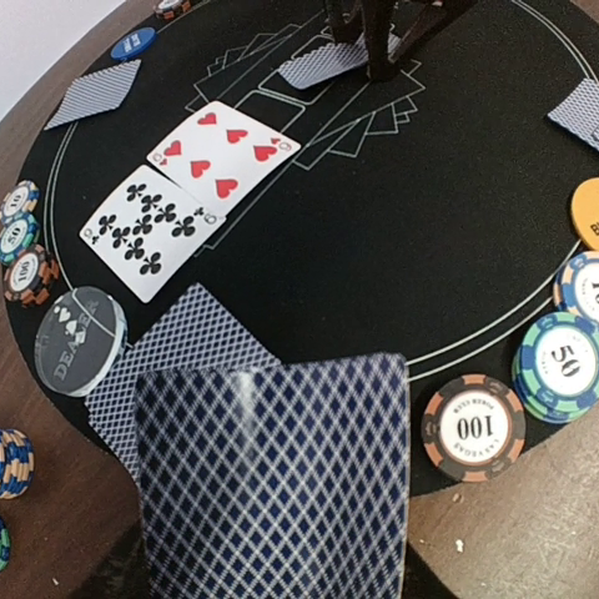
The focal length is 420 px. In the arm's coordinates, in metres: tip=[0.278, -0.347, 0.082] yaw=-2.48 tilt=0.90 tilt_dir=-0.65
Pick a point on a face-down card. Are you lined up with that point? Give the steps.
Face-down card: pixel (273, 487)
Going straight down, the gripper lands at: (263, 529)
Gap right in the picture ≈ 0.014 m
Gap up in the picture ≈ 0.010 m
Picture right, in the arm's axes = (cos(yaw), sin(yaw)) = (cos(-2.48), sin(-2.48)) = (-0.789, -0.614)
Picture up, in the arm's axes = (-sin(yaw), cos(yaw)) = (0.614, -0.789)
Move = gap right * picture right + gap up * picture up = 0.014 * (-0.789, -0.614) + 0.010 * (0.614, -0.789) = (-0.005, -0.016) m
New position = tip + move = (0.278, -0.347) + (-0.005, -0.016) = (0.273, -0.363) m
Distance to move = sqrt((-0.005)^2 + (-0.016)^2) = 0.017 m
Lined up (within 0.02 m)? 0.017 < 0.02, so yes
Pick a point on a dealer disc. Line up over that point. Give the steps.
Dealer disc: pixel (80, 340)
Going straight down, the gripper lands at: (263, 529)
Gap right in the picture ≈ -0.120 m
Gap up in the picture ≈ 0.083 m
Picture right, in the arm's axes = (cos(yaw), sin(yaw)) = (cos(-2.48), sin(-2.48)) = (-0.789, -0.614)
Picture up, in the arm's axes = (-sin(yaw), cos(yaw)) = (0.614, -0.789)
Move = gap right * picture right + gap up * picture up = -0.120 * (-0.789, -0.614) + 0.083 * (0.614, -0.789) = (0.146, 0.008) m
New position = tip + move = (0.278, -0.347) + (0.146, 0.008) = (0.424, -0.339) m
Distance to move = sqrt(0.146^2 + 0.008^2) = 0.146 m
Lined up before moving (within 0.02 m)? 0.146 >= 0.02, so no
